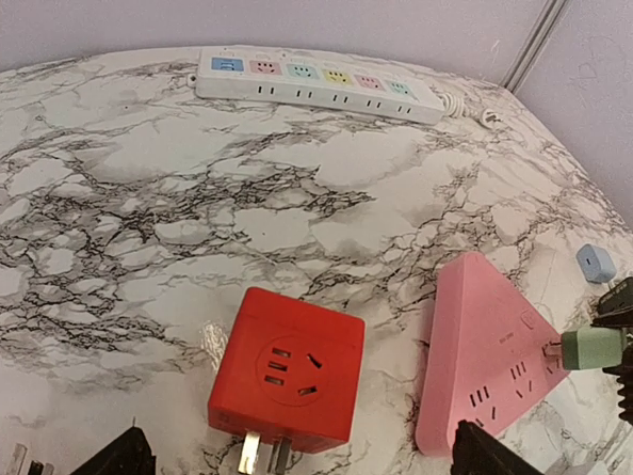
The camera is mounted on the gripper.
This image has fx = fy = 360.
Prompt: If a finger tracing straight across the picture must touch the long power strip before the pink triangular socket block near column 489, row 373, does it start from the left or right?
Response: Left

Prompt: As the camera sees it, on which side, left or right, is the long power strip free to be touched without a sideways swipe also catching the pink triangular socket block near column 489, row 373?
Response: Left

